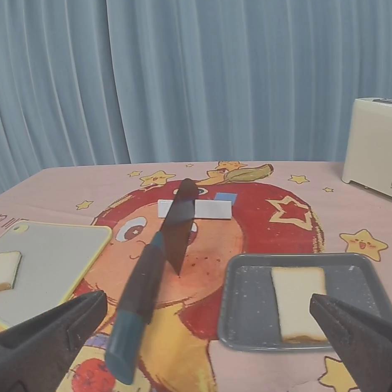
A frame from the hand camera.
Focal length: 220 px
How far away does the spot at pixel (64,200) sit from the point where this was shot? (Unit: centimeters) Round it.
That's 46 cm.
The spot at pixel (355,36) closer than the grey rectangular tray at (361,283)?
No.
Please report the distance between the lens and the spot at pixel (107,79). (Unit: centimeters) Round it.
It's roughly 98 cm from the lens.
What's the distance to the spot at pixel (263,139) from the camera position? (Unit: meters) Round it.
Approximately 0.93 m.
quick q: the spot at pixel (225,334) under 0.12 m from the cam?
No.
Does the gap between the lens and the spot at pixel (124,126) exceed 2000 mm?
No.
